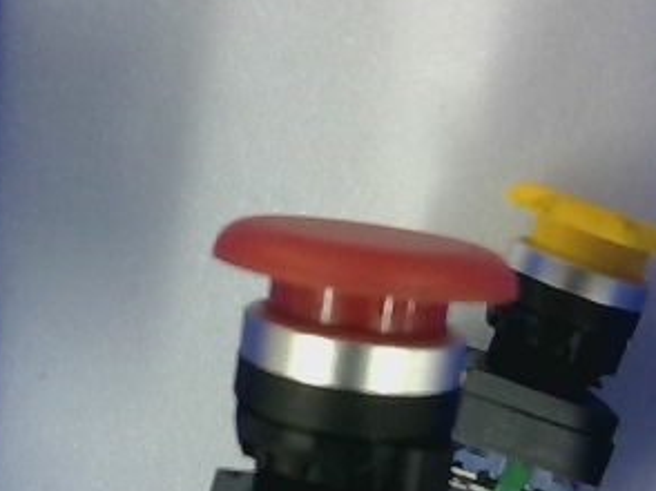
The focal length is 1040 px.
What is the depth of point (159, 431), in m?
0.242
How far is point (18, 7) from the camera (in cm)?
23.0
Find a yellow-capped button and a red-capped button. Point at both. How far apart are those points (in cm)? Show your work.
Yellow-capped button: at (581, 233), depth ≈ 20.5 cm
Red-capped button: at (346, 277), depth ≈ 12.8 cm
Offset in the image plane ≈ 5.6 cm
Depth offset = 20.5 − 12.8 = 7.7 cm
Straight-line distance = √(offset in the image plane² + depth offset²) = √(5.6² + 7.7²) = 9.5 cm
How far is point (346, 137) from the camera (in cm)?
23.0
